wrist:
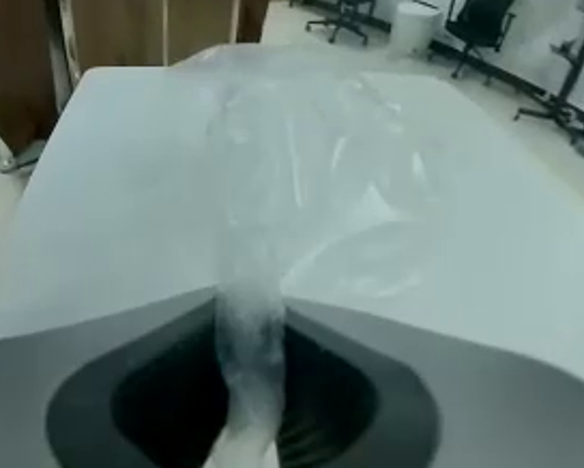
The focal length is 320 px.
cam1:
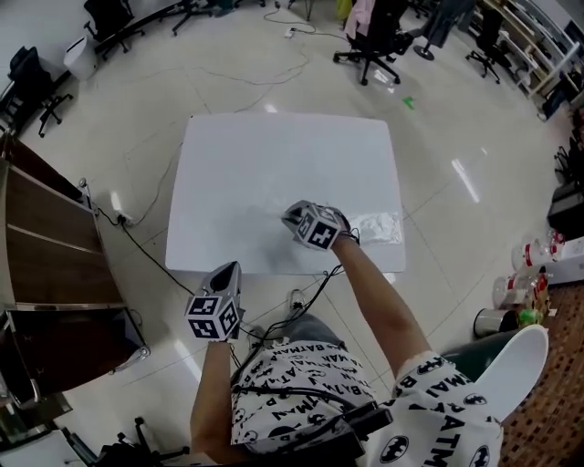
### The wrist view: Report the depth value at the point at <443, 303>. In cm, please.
22.9 centimetres

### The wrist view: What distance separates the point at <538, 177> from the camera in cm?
35.0 centimetres

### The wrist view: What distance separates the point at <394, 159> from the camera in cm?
32.6 centimetres

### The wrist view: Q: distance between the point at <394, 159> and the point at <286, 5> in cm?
403.0 centimetres

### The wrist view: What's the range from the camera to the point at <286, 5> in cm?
330.2 centimetres

